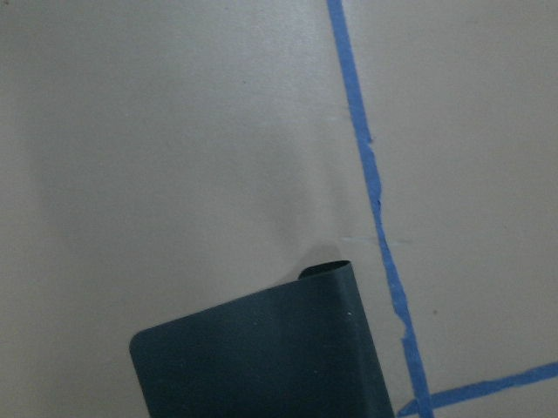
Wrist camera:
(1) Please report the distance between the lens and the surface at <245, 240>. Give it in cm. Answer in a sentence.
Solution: The surface at <245, 240> has a depth from the camera of 26.8 centimetres.
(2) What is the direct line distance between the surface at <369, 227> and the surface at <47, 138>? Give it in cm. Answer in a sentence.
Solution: A straight line from the surface at <369, 227> to the surface at <47, 138> would be 22.2 centimetres long.
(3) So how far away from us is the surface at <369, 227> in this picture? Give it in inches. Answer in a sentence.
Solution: In this image, the depth of the surface at <369, 227> is roughly 10.7 inches.
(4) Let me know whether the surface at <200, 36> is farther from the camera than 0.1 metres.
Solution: Yes.
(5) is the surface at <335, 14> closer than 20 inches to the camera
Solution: Yes.
